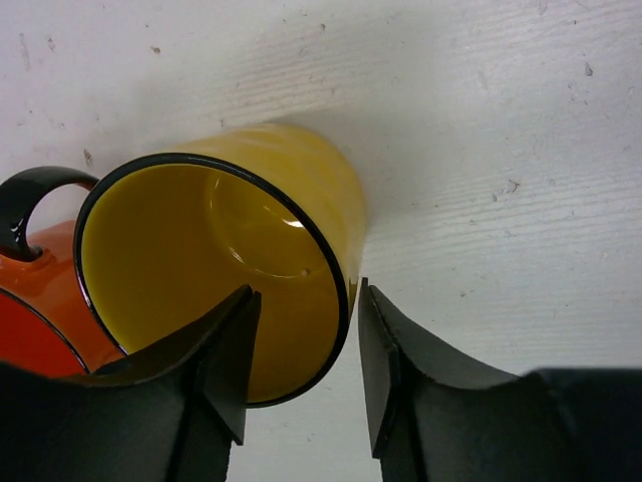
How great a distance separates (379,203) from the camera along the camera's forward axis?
183mm

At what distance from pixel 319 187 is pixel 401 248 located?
0.259 ft

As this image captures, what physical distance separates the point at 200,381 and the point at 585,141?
166 millimetres

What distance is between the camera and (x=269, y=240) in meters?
0.19

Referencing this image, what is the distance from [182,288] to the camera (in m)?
0.16

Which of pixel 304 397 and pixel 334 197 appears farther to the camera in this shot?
pixel 304 397

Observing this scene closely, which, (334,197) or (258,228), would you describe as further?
(258,228)

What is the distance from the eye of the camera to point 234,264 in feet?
0.63

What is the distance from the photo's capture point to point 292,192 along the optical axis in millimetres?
106

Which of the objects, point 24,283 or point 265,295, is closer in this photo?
point 24,283

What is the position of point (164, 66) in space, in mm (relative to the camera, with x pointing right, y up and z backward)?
(-74, 81, -177)

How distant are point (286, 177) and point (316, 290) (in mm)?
80

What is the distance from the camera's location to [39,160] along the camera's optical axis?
0.691 ft

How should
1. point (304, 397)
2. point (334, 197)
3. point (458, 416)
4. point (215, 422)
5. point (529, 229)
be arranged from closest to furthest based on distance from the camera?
1. point (458, 416)
2. point (215, 422)
3. point (334, 197)
4. point (529, 229)
5. point (304, 397)

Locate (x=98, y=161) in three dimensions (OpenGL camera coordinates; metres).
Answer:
(-0.120, 0.043, -0.204)

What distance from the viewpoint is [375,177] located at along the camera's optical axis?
179 mm

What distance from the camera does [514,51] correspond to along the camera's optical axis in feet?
0.49

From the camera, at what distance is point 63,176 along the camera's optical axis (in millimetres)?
152

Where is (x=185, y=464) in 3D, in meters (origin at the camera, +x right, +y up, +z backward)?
(-0.028, -0.043, -0.076)

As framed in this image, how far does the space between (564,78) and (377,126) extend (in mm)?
73

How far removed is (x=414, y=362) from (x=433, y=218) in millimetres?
118

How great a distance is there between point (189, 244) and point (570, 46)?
16.9 cm

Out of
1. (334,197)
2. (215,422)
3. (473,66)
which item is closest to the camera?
(215,422)
